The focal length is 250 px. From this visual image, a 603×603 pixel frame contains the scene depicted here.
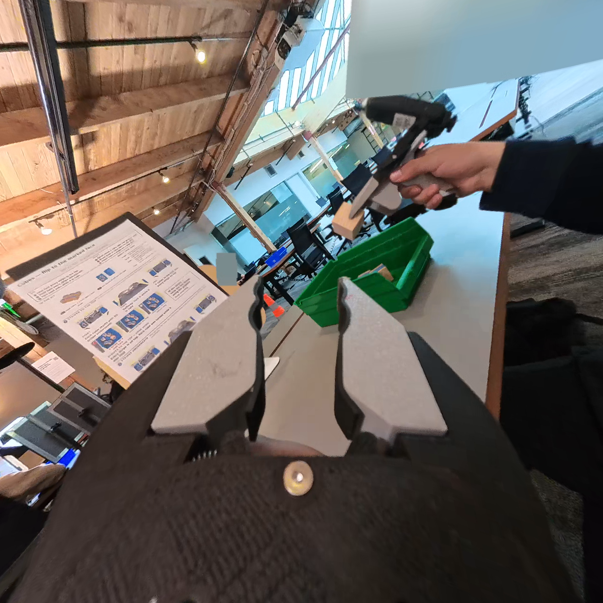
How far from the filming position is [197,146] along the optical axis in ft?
16.087

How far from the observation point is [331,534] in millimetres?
43

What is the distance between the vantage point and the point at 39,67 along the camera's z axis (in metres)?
1.840

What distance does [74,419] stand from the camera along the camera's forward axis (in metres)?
1.452

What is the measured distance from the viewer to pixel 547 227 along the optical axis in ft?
5.130

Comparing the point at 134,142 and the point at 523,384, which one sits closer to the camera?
the point at 523,384

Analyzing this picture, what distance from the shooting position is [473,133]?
4.919 feet

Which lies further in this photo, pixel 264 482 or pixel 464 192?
pixel 464 192

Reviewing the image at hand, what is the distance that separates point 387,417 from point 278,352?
28.17 inches

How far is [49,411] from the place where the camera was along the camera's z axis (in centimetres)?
143.0

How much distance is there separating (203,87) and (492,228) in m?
4.826

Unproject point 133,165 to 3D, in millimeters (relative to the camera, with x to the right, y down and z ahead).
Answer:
(-2731, -2211, 4108)

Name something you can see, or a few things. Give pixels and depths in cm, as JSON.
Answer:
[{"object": "cube", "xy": [347, 225], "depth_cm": 40.5}, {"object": "green bin", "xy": [367, 278], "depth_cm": 47.1}, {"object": "grey table", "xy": [457, 319], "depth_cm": 37.3}]

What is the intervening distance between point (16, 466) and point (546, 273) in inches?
148.98

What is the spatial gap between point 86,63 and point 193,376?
3.968 meters

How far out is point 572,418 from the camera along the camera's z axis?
35.2 cm

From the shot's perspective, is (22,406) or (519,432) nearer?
(519,432)

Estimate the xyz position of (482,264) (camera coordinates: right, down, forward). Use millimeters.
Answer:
(310, -63, 433)
